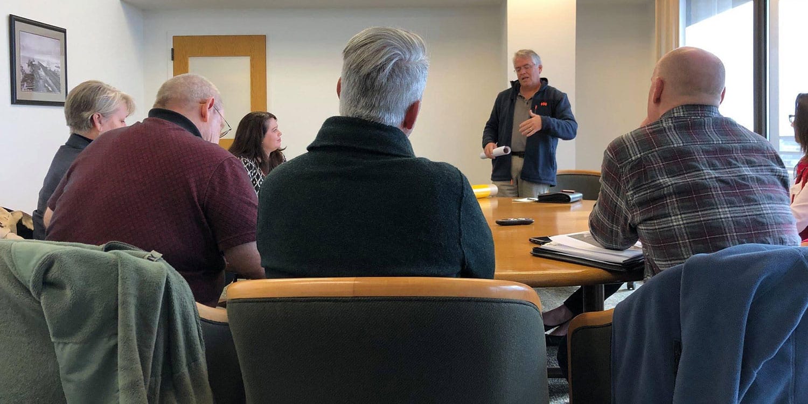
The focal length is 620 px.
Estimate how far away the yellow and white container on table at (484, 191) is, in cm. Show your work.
Edges: (472, 190), (497, 188)
Physical size parallel to the image plane ≈ 13.7 cm
Apparent size = sqrt((497 - 472)^2 + (190 - 188)^2) = 25 px
Distance from the camera = focal length * physical size / apparent size = 620 * 13.7 / 25 = 339.8 cm
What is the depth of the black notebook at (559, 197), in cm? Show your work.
Edges: (536, 197), (582, 197)
Physical size parallel to the image plane ≈ 21.9 cm
Apparent size = 582 - 536 = 46 px
Distance from the camera = focal length * physical size / apparent size = 620 * 21.9 / 46 = 295.2 cm
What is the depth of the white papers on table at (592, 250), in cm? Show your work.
Edges: (548, 237), (643, 257)
Physical size parallel to the image plane ≈ 25.0 cm
Apparent size = sqrt((643 - 548)^2 + (257 - 237)^2) = 97 px
Distance from the camera = focal length * physical size / apparent size = 620 * 25.0 / 97 = 159.8 cm
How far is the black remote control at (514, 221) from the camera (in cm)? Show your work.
Edges: (495, 222), (534, 220)
Physical size parallel to the image plane ≈ 13.6 cm
Apparent size = sqrt((534 - 495)^2 + (222 - 220)^2) = 39 px
Distance from the camera = focal length * physical size / apparent size = 620 * 13.6 / 39 = 216.2 cm
